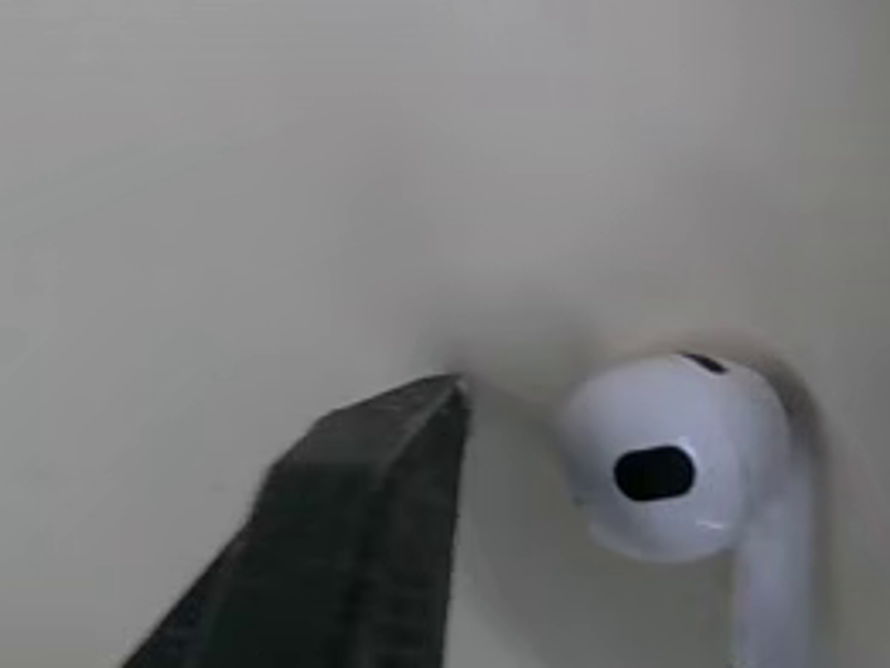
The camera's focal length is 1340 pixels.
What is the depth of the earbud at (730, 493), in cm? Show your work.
Real size ≈ 1.5 cm
Endpoints: (661, 562), (797, 428)
Size in pixels = √((797 − 661)² + (562 − 428)²) = 191 px
Distance = focal length × real size ÷ size in pixels = 1340 × 1.5 ÷ 191 = 10.5 cm
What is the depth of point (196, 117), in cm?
9.8
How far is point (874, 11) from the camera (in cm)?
9.1
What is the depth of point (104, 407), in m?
0.11
